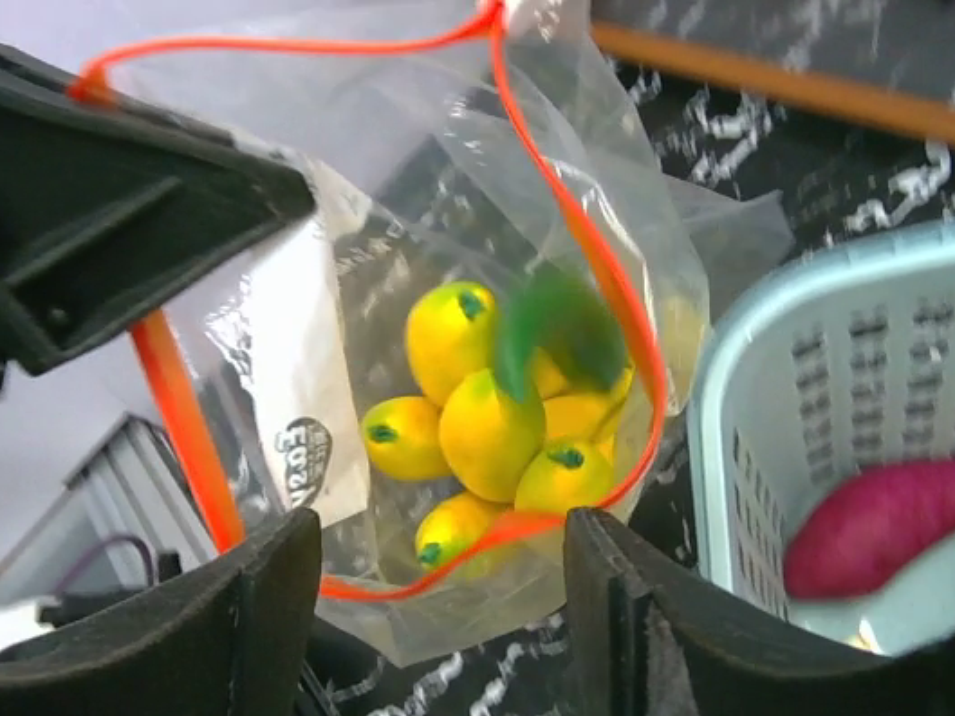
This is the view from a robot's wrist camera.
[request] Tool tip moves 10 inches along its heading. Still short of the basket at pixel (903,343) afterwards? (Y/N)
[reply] N
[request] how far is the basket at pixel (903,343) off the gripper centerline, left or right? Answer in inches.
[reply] 6.9 inches right
